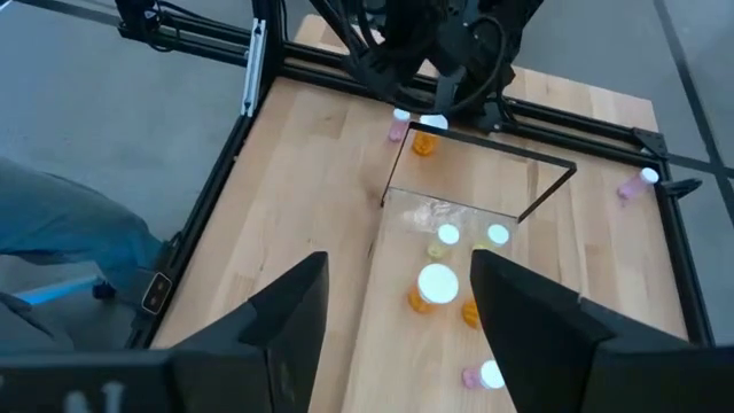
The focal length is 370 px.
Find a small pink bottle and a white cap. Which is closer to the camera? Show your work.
Small pink bottle: pixel (646, 178), depth: about 59.3 cm
White cap: pixel (437, 279), depth: about 41.1 cm
Comparison: 41.1 < 59.3
Closer to the camera: white cap
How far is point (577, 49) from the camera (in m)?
2.228
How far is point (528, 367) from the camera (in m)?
0.076
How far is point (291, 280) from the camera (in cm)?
8.5
